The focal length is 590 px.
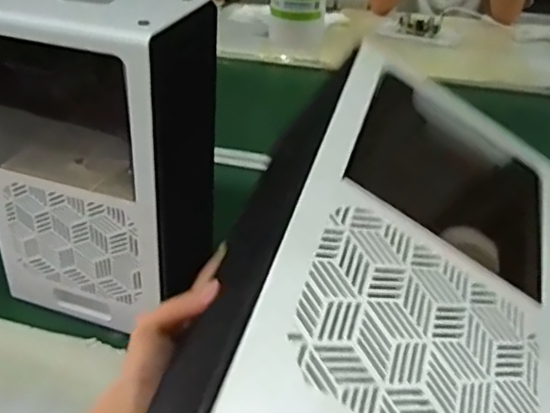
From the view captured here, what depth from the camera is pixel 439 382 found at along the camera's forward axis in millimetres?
327

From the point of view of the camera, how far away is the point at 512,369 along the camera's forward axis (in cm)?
36.0

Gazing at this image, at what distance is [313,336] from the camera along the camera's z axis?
0.304m

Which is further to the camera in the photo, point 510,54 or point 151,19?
point 510,54

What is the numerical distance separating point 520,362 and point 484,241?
0.317 ft

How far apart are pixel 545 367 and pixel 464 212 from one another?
17.4cm

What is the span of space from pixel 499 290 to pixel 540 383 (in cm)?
6.0

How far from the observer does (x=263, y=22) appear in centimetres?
139.0

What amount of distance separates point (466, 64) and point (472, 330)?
44.77 inches

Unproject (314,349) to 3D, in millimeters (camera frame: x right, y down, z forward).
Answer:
(19, 73, 300)

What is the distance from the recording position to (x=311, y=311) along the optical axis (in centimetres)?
31.1

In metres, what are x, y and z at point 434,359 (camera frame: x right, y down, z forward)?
(0.087, 0.085, 0.334)

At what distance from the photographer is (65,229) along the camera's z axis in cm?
59.2

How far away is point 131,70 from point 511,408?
0.359 m

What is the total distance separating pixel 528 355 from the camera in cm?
37.3

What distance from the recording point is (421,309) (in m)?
0.350

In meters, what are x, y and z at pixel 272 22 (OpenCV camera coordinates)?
(-0.010, -0.427, 1.391)

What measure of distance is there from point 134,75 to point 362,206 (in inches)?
8.81

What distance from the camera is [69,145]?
57.7 cm

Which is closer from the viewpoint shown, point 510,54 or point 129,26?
point 129,26
